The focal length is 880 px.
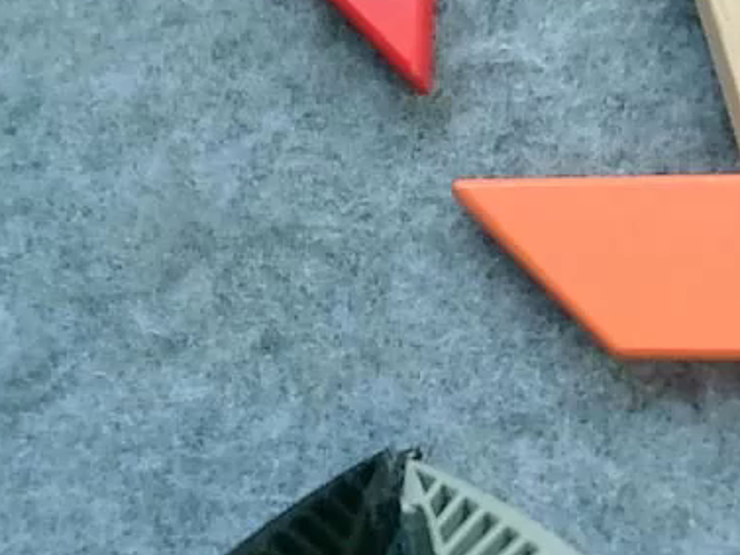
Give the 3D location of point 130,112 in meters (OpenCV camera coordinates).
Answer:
(-0.039, -0.027, 0.151)

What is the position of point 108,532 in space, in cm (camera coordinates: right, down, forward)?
(-4.1, 4.1, 14.3)

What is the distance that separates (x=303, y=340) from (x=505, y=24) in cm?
5.8

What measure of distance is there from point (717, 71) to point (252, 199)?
0.072 metres

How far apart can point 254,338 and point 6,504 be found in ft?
0.162

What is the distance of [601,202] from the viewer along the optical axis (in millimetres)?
122

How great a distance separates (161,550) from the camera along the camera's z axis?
5.54 inches

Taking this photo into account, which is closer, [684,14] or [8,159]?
[684,14]

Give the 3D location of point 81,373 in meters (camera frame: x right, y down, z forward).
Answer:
(-0.046, 0.016, 0.148)

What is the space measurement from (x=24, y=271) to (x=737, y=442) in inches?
4.56

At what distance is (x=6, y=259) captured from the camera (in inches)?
6.05

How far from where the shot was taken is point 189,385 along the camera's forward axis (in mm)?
143

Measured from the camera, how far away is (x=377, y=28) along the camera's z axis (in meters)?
0.134

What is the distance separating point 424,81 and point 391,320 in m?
0.036

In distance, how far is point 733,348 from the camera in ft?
0.377

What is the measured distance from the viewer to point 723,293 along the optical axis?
0.116 metres

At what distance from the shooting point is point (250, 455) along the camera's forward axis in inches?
5.48

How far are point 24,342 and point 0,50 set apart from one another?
49 millimetres

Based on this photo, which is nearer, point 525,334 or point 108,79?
point 525,334

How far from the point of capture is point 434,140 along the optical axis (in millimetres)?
138
